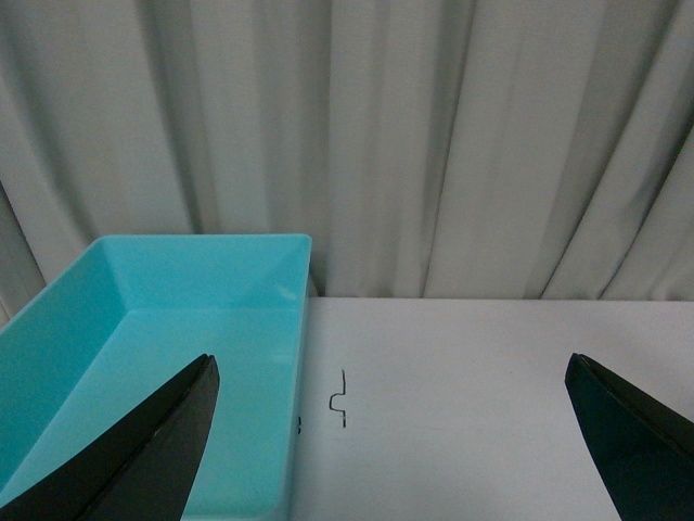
Any idea how far the teal open box at (206, 239) is from pixel (192, 147)? Roughly is fine. Answer in a sentence.
Answer: A string stretched from the teal open box at (206, 239) to pixel (192, 147) would measure 4 inches.
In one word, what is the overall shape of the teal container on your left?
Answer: Rectangular
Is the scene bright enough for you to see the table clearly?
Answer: Yes, the table is well lit and easy to see.
Checking: how far is the teal open box at (206, 239) from my camera right now? Roughly is fine. Answer in a sentence.
Answer: The distance between the lens and the teal open box at (206, 239) is 19 inches.
Is pixel (192, 147) less than 34 inches out from the lens?
Answer: Yes
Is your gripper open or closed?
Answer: My gripper is open, with its two dark fingers spread wide apart.
